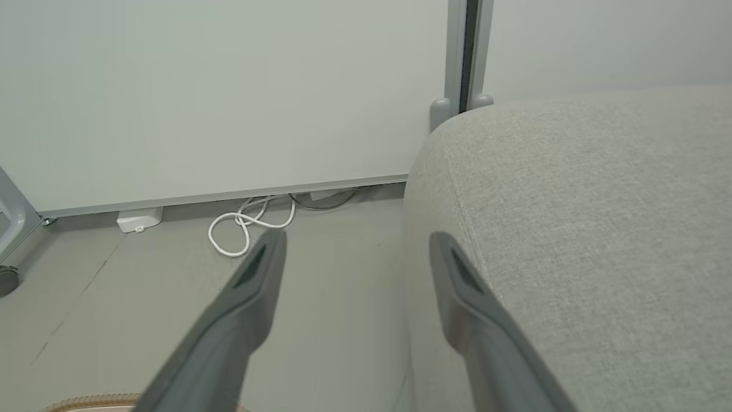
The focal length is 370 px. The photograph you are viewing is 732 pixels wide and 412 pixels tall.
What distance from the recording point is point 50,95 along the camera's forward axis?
65.6 cm

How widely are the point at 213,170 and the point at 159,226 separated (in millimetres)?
230

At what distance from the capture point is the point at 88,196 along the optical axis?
803 mm

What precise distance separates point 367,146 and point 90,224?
0.738 m

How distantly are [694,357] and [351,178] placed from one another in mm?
688

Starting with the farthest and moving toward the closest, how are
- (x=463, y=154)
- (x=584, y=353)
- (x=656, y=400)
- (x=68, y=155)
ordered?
(x=68, y=155) > (x=463, y=154) > (x=584, y=353) > (x=656, y=400)

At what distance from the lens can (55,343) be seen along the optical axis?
614 mm

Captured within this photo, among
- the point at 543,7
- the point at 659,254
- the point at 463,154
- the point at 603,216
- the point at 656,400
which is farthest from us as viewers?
the point at 543,7

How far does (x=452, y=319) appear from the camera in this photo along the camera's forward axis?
8.2 centimetres

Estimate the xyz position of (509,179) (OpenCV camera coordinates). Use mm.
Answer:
(111, -20, 284)

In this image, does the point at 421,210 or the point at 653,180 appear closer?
the point at 653,180

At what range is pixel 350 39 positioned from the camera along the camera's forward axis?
2.061ft

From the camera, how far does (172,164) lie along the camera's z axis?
760mm

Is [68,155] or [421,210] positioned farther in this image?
[68,155]

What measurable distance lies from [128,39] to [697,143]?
2.543ft

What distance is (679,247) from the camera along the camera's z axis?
0.198 metres

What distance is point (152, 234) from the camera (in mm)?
840

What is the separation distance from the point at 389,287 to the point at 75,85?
686 mm

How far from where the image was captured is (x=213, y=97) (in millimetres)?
678

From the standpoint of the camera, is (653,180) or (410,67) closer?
(653,180)

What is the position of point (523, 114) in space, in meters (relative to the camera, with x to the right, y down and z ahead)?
(0.156, -0.091, 0.364)

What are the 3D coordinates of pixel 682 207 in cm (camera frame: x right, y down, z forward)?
(19.6, 0.0, 22.0)

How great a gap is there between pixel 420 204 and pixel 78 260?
835 millimetres
